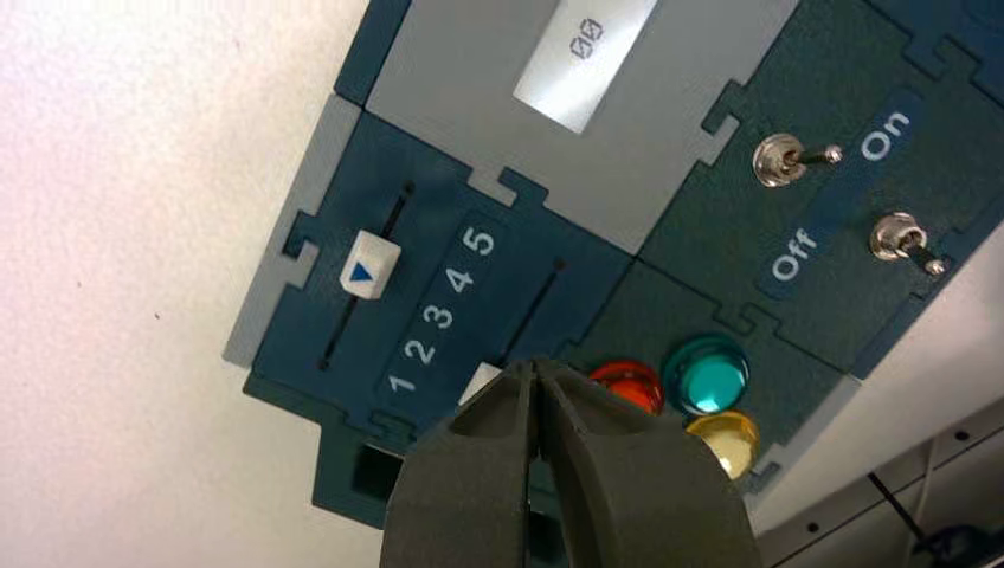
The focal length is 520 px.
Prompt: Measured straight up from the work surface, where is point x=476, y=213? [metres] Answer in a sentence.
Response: Measured up from the work surface, point x=476, y=213 is at 0.085 m.

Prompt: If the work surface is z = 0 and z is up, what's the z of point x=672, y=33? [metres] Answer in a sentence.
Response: Relative to the work surface, the height of point x=672, y=33 is 0.082 m.

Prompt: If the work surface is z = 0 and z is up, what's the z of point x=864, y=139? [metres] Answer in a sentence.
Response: Measured up from the work surface, point x=864, y=139 is at 0.083 m.

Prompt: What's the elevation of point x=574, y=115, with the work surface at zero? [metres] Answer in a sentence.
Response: Relative to the work surface, the height of point x=574, y=115 is 0.083 m.

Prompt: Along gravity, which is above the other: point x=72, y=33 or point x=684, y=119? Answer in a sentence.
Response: Of point x=72, y=33 and point x=684, y=119, point x=684, y=119 is higher.

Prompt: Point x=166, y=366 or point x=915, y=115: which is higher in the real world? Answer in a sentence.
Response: The one that's higher is point x=915, y=115.

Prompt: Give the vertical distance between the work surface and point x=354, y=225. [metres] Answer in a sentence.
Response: Point x=354, y=225 is 0.085 m above the work surface.

